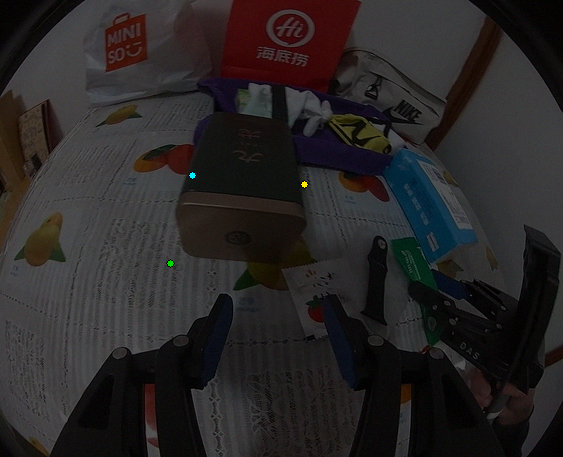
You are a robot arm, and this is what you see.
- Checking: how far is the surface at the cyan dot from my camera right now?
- 12.2 centimeters
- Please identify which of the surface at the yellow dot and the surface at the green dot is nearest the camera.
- the surface at the green dot
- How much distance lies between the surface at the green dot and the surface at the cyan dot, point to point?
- 7.0 centimeters
